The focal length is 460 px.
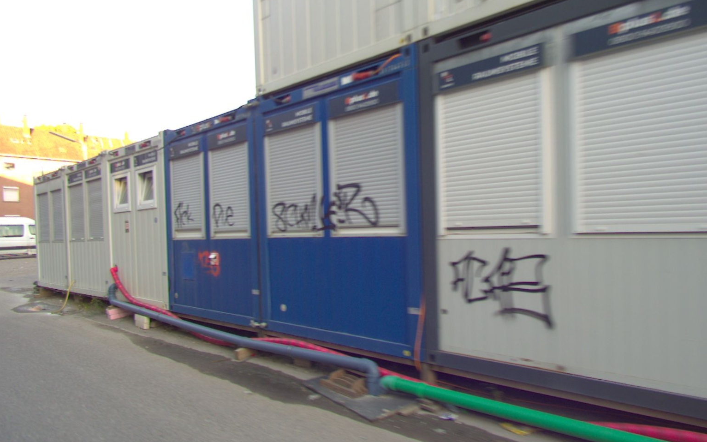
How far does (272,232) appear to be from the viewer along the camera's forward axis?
5561mm

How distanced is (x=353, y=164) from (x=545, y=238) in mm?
2029

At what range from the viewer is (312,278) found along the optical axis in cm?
508

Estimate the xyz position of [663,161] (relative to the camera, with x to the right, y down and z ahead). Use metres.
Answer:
(1.94, -0.36, 2.84)

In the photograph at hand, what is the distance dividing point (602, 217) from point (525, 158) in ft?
2.26

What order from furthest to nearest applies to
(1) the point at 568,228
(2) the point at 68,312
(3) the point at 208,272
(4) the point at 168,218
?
1. (2) the point at 68,312
2. (4) the point at 168,218
3. (3) the point at 208,272
4. (1) the point at 568,228

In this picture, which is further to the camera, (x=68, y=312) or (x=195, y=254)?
(x=68, y=312)

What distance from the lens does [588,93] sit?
3131mm

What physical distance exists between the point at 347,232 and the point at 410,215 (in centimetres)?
86

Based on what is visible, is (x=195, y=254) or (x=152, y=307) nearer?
(x=195, y=254)

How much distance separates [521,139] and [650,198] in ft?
3.16

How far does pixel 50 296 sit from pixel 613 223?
1359 centimetres

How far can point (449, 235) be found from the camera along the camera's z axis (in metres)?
3.91

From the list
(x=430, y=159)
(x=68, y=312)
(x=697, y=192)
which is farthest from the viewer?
(x=68, y=312)

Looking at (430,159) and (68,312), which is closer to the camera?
(430,159)

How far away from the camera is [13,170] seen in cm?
5005

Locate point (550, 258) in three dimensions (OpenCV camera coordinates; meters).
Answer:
(1.44, 0.27, 3.29)

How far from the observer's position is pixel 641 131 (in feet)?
9.62

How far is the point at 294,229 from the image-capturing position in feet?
17.3

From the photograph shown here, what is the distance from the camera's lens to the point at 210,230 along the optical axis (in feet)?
21.2

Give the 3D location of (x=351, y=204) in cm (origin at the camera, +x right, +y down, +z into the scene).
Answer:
(-1, -16, 464)

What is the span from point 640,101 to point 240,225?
4.58 m

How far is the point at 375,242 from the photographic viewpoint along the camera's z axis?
445cm
